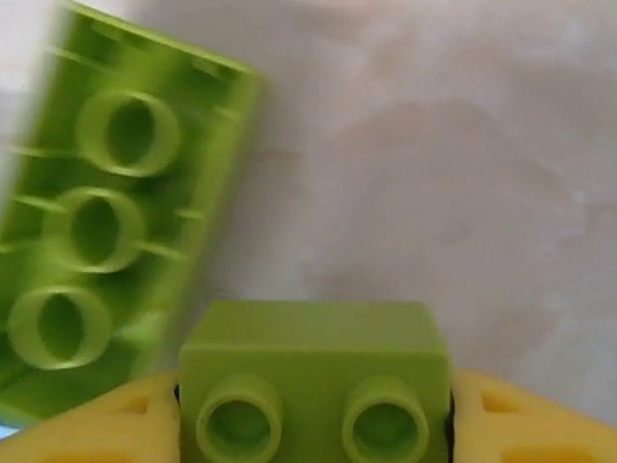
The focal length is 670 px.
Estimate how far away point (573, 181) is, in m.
0.118
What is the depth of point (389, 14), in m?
0.120
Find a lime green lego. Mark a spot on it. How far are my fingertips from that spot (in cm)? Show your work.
Where the fingertips would meet: pixel (317, 410), depth ≈ 9.3 cm
Lime green lego: pixel (318, 404), depth ≈ 7.5 cm
Ahead = object depth − fingertip depth = 7.5 − 9.3 = -1.8 cm
Right of the fingertips ≈ 0.0 cm
Down from the fingertips ≈ -0.7 cm
Distance = √(ahead² + right² + down²) = √((-1.8)² + 0.0² + (-0.7)²) = 1.9 cm
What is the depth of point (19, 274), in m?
0.108
